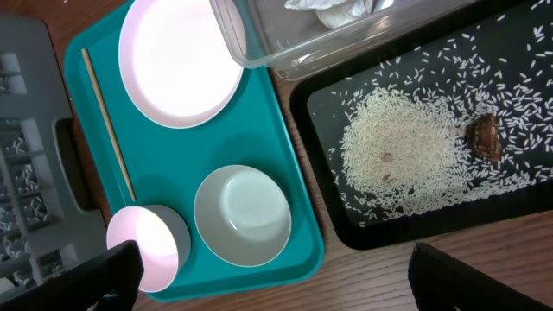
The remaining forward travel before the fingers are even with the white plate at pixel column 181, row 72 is 31 centimetres.
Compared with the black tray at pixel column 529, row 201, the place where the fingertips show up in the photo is lower.
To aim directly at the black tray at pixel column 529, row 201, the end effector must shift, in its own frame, down.
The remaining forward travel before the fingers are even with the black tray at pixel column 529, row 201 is 15 centimetres.
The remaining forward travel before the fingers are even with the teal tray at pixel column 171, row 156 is 28 centimetres.
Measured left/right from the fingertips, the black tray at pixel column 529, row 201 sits 24 centimetres right.
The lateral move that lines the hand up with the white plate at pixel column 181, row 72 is 12 centimetres left.
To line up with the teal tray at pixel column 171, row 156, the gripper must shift left.
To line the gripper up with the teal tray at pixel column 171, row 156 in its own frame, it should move 15 centimetres left and 10 centimetres down.
